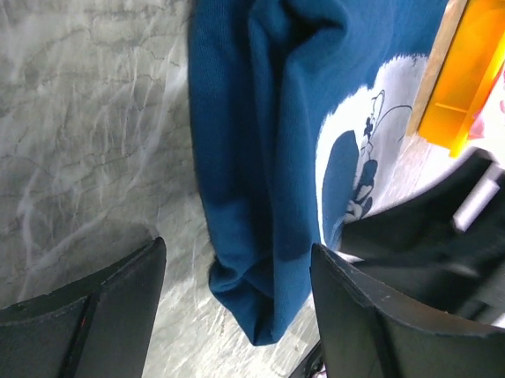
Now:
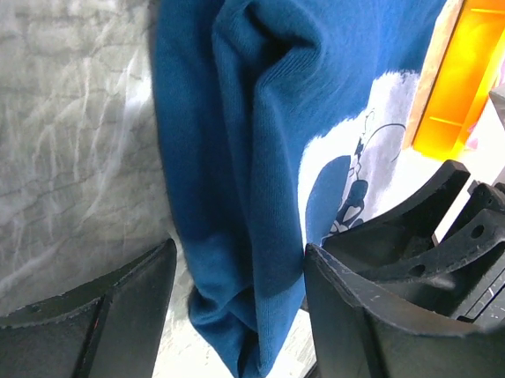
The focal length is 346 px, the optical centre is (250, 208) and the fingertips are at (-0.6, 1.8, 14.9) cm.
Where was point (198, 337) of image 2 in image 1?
[217, 304]
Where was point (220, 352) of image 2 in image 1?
[237, 316]
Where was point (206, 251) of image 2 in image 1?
[228, 223]
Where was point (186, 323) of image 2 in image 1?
[206, 291]
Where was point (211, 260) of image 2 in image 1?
[231, 231]
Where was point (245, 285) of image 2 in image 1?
[263, 255]
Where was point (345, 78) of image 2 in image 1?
[357, 59]
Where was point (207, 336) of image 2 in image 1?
[225, 302]
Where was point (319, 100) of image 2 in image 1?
[331, 77]
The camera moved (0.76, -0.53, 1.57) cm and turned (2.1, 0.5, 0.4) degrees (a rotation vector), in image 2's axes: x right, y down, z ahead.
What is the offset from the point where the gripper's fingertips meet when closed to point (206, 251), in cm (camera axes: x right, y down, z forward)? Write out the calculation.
Same point in image 1: (228, 223)
Lens distortion: small
With the camera's turn undone = (228, 223) rotated by (-2.1, -0.5, -0.4) degrees = (225, 236)
Disparity in x = 225 - 206 = 19 px
Pixels from centre = 225 - 250 = -25 px
Depth = (focal length * move right - pixels from centre * move ahead) / disparity = (346 * 0.76 - (-25) * 1.57) / 19 = (262.96 - (-39.25)) / 19 = 302.21 / 19 = 15.9 cm
Right of the camera = (x - centre x) * depth / focal length = (206 - 250) * 15.9 / 346 = -2.0 cm
Down from the camera = (y - centre y) * depth / focal length = (251 - 208) * 15.9 / 346 = 2.0 cm
From the fingertips = (right, down, depth) - fingertips = (-2.0, 2.0, 15.9) - (-0.6, 1.8, 14.9) = (-1.4, 0.2, 1.0) cm
Between the fingers? yes
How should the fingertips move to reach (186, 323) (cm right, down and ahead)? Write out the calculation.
Same point in image 1: (206, 291)
Lens distortion: small
With the camera's turn undone = (206, 291) rotated by (-2.1, -0.5, -0.4) degrees = (203, 305)
Disparity in y = 305 - 323 = -18 px
Pixels from centre = 305 - 208 = 97 px
Depth = (focal length * move down - pixels from centre * move ahead) / disparity = (346 * (-0.53) - 97 * 1.57) / (-18) = (-183.38 - 152.29) / (-18) = -335.67 / (-18) = 18.6 cm
Right of the camera = (x - centre x) * depth / focal length = (186 - 250) * 18.6 / 346 = -3.4 cm
Down from the camera = (y - centre y) * depth / focal length = (323 - 208) * 18.6 / 346 = 6.2 cm
From the fingertips = (right, down, depth) - fingertips = (-3.4, 6.2, 18.6) - (-0.6, 1.8, 14.9) = (-2.8, 4.4, 3.7) cm
Between the fingers? no
